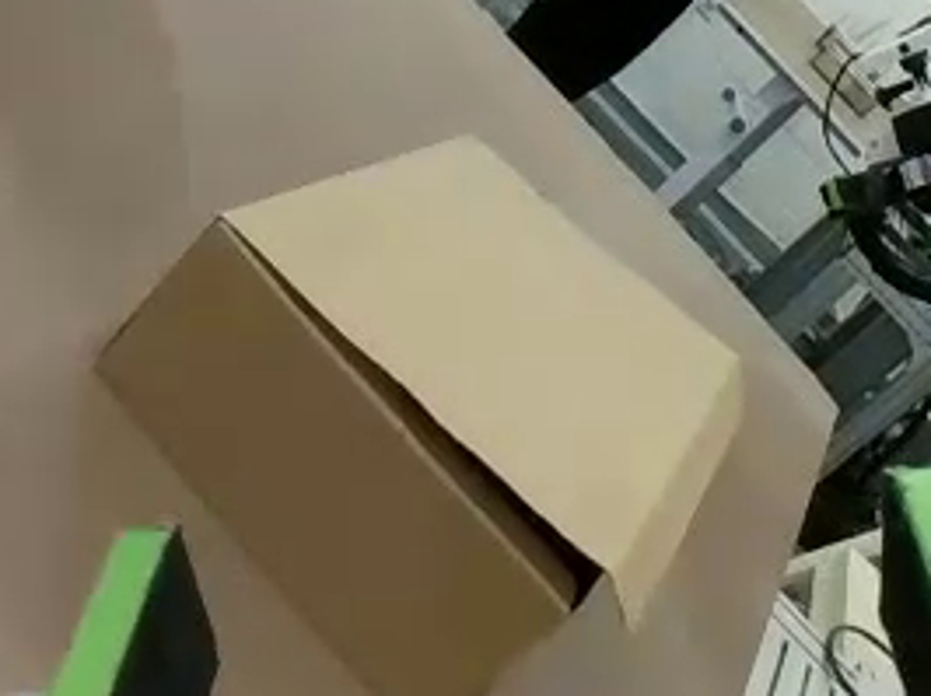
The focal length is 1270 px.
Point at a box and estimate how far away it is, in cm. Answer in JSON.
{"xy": [428, 400], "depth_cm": 42.0}
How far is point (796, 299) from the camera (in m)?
2.86
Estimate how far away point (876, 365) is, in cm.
284.7
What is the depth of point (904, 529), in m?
0.14
